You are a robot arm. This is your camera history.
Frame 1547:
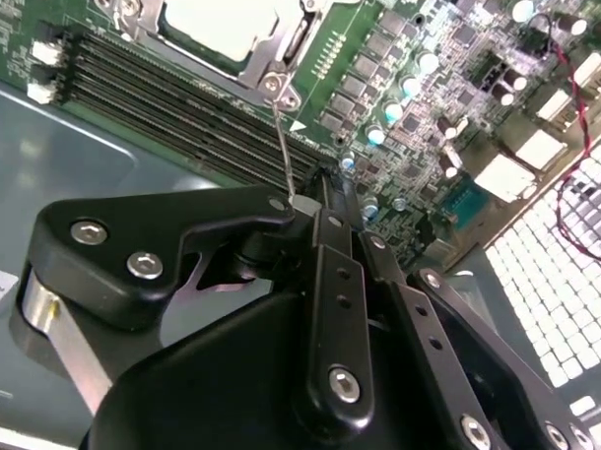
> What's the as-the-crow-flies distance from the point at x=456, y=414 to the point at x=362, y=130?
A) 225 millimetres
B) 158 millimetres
B) 158 millimetres
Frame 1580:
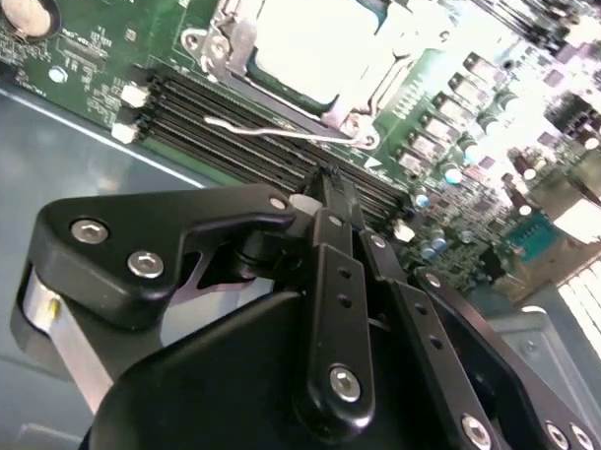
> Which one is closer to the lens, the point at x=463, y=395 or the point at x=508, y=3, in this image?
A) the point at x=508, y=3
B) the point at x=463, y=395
B) the point at x=463, y=395
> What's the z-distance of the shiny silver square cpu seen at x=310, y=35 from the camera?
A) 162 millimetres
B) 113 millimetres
A) 162 millimetres
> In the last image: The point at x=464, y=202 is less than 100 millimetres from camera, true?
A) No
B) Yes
A) No
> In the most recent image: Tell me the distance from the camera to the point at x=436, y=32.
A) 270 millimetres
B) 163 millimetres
B) 163 millimetres
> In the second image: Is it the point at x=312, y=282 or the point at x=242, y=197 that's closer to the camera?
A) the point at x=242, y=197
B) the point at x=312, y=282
B) the point at x=312, y=282
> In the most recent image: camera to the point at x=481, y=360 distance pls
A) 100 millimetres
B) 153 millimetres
A) 100 millimetres
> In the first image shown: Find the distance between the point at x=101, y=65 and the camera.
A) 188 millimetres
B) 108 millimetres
A) 188 millimetres
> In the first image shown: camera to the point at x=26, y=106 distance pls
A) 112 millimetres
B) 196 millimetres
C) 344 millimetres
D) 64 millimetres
B) 196 millimetres
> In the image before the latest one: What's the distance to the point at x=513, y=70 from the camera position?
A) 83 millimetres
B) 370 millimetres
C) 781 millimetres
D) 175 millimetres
D) 175 millimetres
